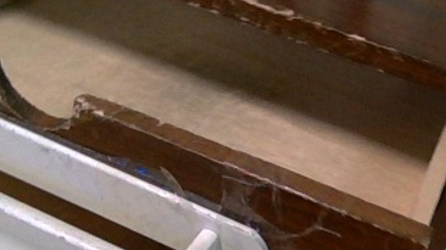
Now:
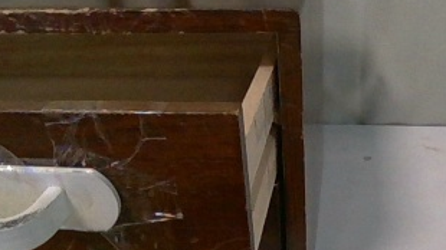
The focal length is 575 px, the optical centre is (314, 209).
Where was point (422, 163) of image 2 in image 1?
out of view
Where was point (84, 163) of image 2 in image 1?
[248, 221]
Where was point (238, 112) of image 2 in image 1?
[426, 243]
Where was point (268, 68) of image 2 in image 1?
out of view
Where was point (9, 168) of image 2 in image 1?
[172, 198]
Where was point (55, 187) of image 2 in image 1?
[211, 232]
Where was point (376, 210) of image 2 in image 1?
out of view
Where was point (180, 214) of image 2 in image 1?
out of view
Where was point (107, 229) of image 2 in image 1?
out of view
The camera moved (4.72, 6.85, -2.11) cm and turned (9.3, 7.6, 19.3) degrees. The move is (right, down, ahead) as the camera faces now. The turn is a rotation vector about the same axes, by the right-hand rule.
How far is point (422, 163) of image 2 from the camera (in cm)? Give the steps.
Match in image 1: out of view, so can't triangulate
Depth ≈ 60.4 cm
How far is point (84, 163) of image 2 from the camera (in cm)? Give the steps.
Match in image 1: (248, 221)
Lens distortion: small
Corrected for the turn = (248, 221) rotated by (-9.3, -7.6, -19.3) degrees = (192, 351)
Disparity in y = 351 - 163 = 188 px
Pixels from centre = 351 - 209 = 142 px
Depth = (focal length × move down - pixels from centre × move ahead) / disparity = (575 × 6.85 - 142 × (-2.11)) / 188 = (3938.75 - (-299.62)) / 188 = 4238.37 / 188 = 22.5 cm
